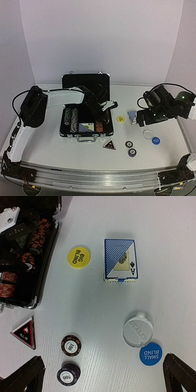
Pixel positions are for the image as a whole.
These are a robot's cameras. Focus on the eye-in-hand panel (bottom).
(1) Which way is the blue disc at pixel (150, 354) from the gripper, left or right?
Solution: right
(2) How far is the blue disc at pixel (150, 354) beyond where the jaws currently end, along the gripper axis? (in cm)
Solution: 11.6
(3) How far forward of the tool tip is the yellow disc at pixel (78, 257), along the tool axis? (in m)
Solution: 0.235
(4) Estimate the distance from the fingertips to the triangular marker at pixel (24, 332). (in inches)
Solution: 9.4
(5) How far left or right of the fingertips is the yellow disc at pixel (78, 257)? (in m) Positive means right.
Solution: -0.050
